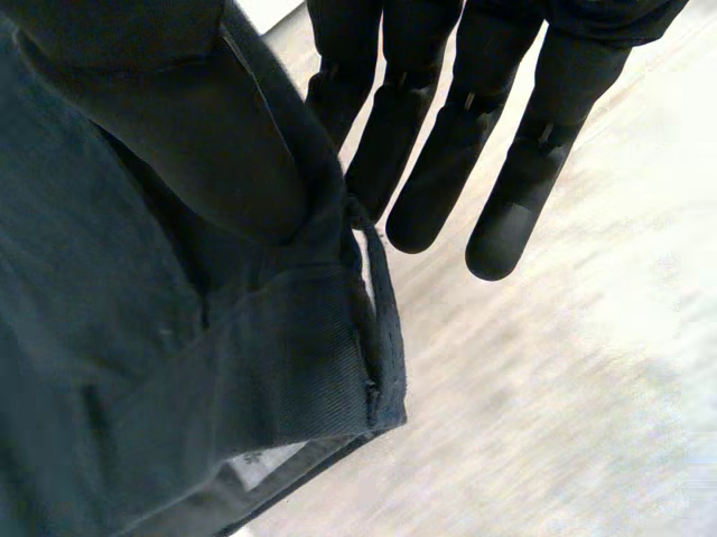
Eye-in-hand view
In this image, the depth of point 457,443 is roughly 58.3 centimeters.
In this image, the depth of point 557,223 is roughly 62.6 centimeters.
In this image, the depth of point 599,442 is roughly 54.2 centimeters.
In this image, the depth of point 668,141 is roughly 60.8 centimeters.
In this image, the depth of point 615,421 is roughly 54.3 centimeters.
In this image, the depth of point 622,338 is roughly 56.5 centimeters.
